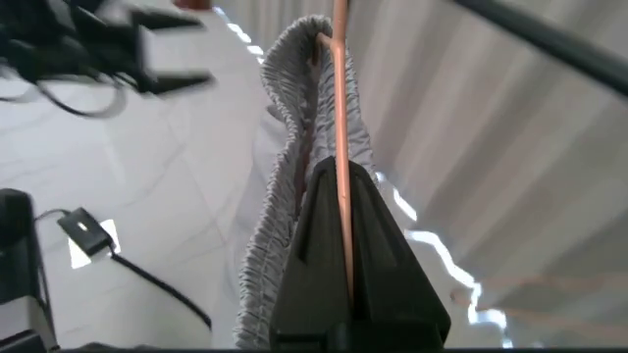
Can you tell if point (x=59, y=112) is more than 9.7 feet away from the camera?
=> No.
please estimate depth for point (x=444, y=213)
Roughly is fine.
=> 4 feet.
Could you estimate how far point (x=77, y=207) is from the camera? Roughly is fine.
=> 4 feet.
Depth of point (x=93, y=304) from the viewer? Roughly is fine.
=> 3 feet.
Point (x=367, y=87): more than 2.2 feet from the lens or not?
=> Yes.
